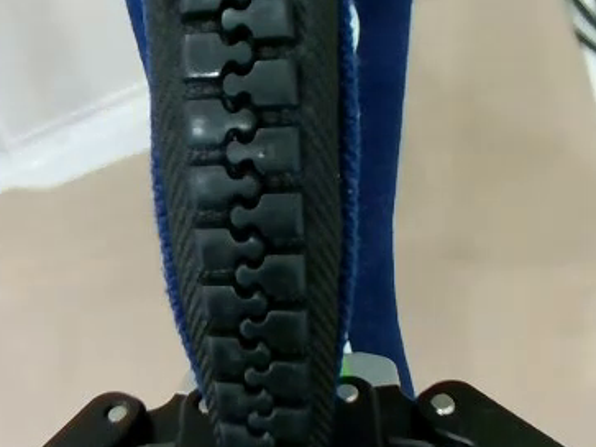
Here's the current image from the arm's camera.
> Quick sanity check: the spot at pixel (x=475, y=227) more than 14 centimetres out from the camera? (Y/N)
Y.
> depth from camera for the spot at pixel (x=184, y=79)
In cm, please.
6.4 centimetres, roughly.
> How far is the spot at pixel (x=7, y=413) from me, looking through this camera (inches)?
Estimated at 14.3 inches.
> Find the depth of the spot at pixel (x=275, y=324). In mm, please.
The spot at pixel (x=275, y=324) sits about 73 millimetres away.
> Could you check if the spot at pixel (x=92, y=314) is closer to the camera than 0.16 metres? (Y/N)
N.
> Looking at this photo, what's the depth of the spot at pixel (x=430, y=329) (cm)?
That's 32.3 centimetres.
